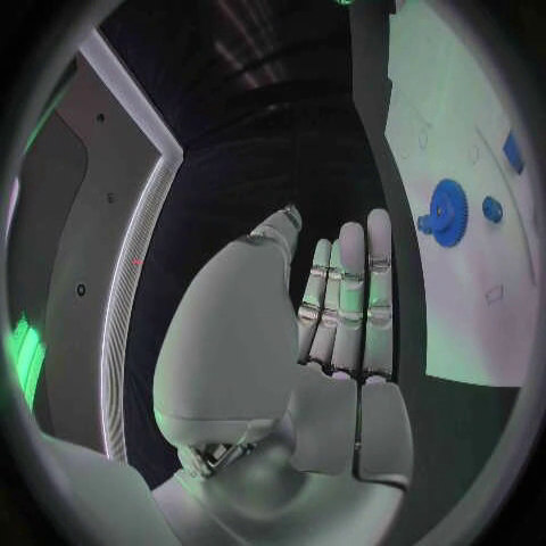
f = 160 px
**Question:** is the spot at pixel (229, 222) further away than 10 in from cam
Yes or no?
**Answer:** yes

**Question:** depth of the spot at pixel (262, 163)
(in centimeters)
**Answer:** 85.7 cm

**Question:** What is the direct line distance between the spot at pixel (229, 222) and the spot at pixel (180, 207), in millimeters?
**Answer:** 578 mm

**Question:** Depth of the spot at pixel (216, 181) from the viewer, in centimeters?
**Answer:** 96.1 cm

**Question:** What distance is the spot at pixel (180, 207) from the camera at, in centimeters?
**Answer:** 104.8 cm

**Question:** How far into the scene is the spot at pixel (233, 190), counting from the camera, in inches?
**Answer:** 34.4 in

